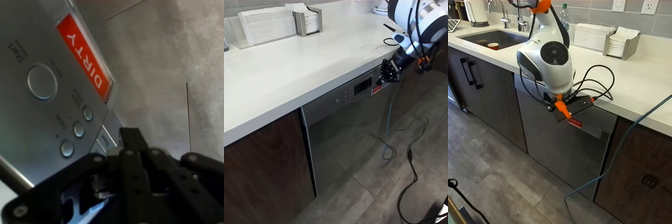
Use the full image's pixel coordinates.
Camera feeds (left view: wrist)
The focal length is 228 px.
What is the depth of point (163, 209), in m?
0.087
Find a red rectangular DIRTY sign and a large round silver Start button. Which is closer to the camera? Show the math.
Red rectangular DIRTY sign: pixel (84, 57), depth ~ 19.2 cm
Large round silver Start button: pixel (42, 82), depth ~ 13.5 cm
Compare the depths: 13.5 < 19.2
Closer to the camera: large round silver Start button
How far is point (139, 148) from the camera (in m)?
0.135
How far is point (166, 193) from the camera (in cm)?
10.0
